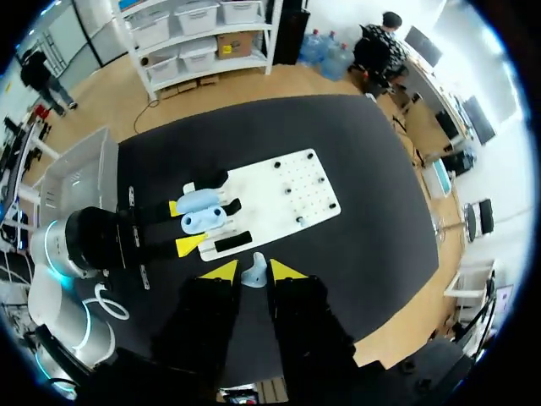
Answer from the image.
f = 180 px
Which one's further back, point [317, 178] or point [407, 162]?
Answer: Farther: point [407, 162]
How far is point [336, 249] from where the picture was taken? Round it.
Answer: I'd estimate 34 centimetres.
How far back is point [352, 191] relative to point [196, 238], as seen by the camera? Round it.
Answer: It's 19 centimetres deeper.
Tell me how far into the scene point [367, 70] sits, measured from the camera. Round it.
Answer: Point [367, 70] sits about 131 centimetres away.
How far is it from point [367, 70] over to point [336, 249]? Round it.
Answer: I get 204 centimetres.
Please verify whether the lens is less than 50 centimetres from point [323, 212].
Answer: yep
